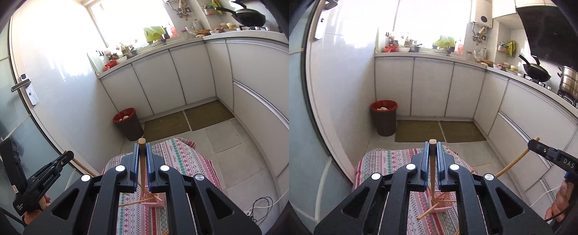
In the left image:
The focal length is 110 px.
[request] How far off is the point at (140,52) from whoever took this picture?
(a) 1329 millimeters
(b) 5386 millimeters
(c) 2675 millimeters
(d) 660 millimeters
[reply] a
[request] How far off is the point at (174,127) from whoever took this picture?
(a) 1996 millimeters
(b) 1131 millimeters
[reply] b
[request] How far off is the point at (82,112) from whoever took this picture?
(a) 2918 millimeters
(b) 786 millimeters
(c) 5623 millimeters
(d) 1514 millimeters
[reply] b
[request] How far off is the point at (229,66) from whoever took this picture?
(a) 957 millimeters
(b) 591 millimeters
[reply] b
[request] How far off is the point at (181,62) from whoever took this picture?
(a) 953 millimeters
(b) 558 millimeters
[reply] a
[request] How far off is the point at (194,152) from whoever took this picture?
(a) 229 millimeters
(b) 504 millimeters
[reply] b
